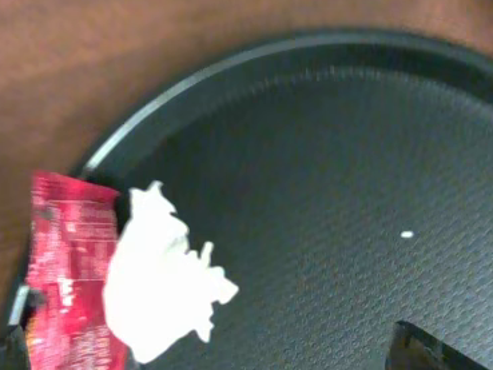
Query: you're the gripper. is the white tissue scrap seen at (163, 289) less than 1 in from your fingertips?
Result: No.
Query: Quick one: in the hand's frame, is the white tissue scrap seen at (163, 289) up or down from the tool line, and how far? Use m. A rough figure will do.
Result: 0.04 m down.
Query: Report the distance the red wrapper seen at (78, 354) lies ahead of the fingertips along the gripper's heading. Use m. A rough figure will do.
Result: About 0.07 m.
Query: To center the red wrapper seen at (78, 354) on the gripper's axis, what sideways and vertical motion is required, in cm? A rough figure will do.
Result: 6 cm to the left, 7 cm down.
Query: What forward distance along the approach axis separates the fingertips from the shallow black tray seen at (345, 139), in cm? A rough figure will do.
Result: About 16 cm.
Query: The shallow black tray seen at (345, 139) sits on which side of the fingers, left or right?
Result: Right.
